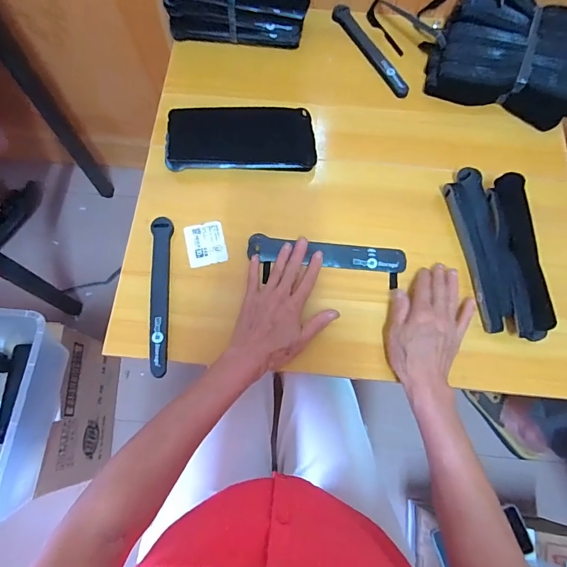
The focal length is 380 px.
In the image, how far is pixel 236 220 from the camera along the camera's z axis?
0.508 m

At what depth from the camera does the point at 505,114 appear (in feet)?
1.924

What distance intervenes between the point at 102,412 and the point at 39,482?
9.81 inches

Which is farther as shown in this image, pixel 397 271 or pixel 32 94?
pixel 32 94

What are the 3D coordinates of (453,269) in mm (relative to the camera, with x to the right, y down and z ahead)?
(209, -17, 482)

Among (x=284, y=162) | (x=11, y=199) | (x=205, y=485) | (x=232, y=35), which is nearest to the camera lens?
(x=205, y=485)

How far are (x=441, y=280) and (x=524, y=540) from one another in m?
0.552

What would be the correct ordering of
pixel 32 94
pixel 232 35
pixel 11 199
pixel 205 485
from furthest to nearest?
1. pixel 11 199
2. pixel 32 94
3. pixel 232 35
4. pixel 205 485

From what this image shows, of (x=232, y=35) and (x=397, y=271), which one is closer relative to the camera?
(x=397, y=271)

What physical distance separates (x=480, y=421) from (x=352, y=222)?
67.4 centimetres

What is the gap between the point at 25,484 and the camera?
58.0 centimetres

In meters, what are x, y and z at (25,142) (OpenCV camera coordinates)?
(-0.668, -0.364, 0.975)

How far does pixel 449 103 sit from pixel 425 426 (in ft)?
1.561

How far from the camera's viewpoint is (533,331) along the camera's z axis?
0.454m

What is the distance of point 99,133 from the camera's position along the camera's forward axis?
111.6 centimetres

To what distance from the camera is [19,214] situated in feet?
3.414

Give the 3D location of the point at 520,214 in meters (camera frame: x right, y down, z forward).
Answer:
(0.293, -0.086, 0.489)

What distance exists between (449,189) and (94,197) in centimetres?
94.7

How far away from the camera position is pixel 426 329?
0.427 m

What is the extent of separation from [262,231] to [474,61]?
1.334ft

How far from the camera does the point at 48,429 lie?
60.8 cm

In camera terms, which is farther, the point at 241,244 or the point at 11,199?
the point at 11,199

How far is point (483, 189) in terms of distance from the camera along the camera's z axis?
522mm
